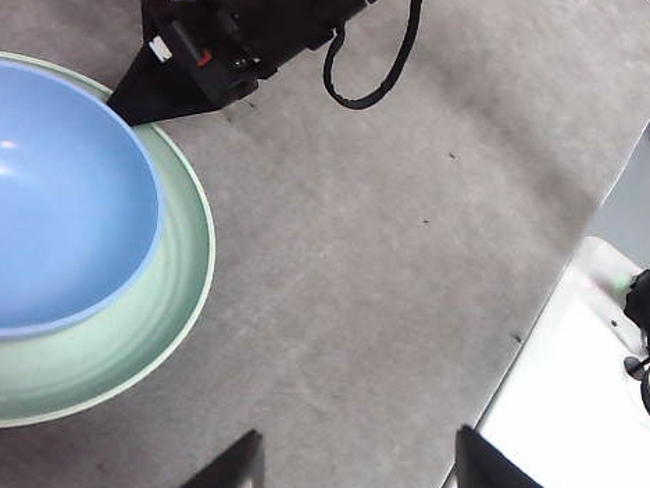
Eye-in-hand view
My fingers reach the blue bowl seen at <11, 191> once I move 0.170 m left, 0.011 m up and 0.200 m forward.
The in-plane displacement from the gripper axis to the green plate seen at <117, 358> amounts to 0.114 m left and 0.059 m down.
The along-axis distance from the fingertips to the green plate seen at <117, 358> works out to 0.159 m.
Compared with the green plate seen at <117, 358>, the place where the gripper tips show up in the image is lower.
